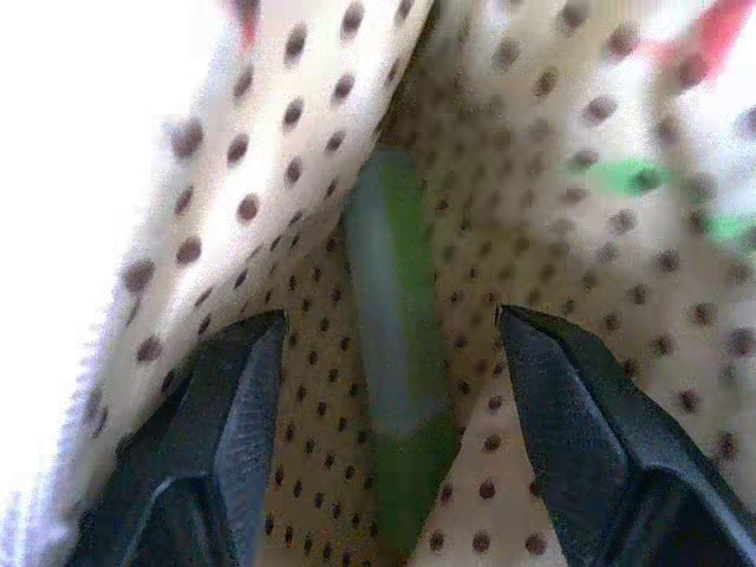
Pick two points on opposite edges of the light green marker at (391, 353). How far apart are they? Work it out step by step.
True span ≈ 2.3 cm
Edge pixels: (361, 357), (442, 348)
Apparent span = √((442 - 361)² + (357 - 348)²) = 81 px
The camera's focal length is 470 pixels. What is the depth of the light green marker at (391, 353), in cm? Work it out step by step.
Depth = focal length · true span / apparent span = 470 · 2.3 / 81 = 13.3 cm
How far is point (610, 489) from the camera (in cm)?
6.3
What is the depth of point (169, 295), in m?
0.067
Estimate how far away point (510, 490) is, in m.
0.095
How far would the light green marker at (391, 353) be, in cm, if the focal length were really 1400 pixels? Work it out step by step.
Depth = focal length · true span / apparent span = 1400 · 2.3 / 81 = 39.8 cm
